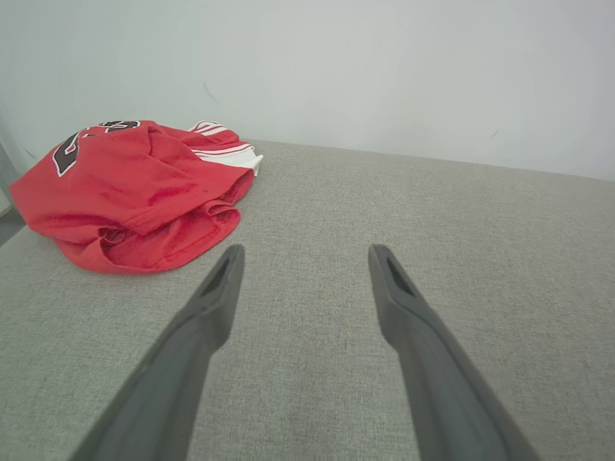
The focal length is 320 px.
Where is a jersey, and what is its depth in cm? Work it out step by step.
Pixel: (137, 193)
Edges: (11, 197), (242, 197)
Apparent size = 242 - 11 = 231 px
True size ≈ 20.5 cm
Distance = focal length · true size / apparent size = 320 · 20.5 / 231 = 28.4 cm
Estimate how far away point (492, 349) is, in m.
0.213
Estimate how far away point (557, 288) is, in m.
0.254
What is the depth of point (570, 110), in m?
0.546
